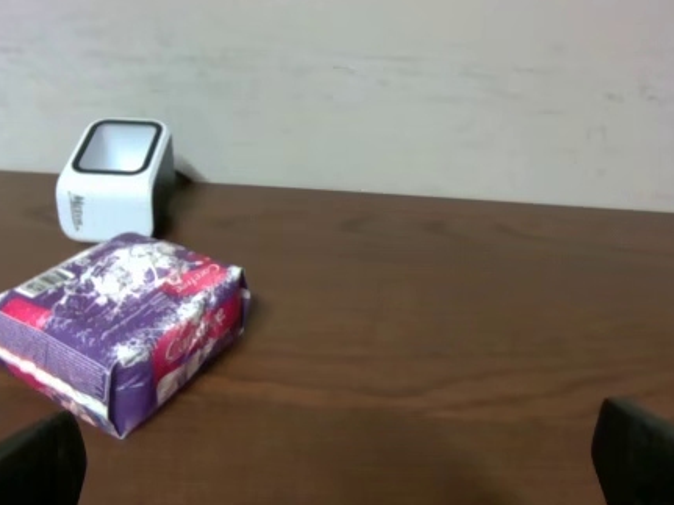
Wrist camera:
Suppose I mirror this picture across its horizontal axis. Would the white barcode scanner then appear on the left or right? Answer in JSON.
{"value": "left"}

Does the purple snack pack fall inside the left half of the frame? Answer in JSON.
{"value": "yes"}

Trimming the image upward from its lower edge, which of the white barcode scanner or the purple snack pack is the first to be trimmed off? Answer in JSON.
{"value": "the purple snack pack"}

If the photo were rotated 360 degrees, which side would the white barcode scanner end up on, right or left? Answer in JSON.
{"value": "left"}

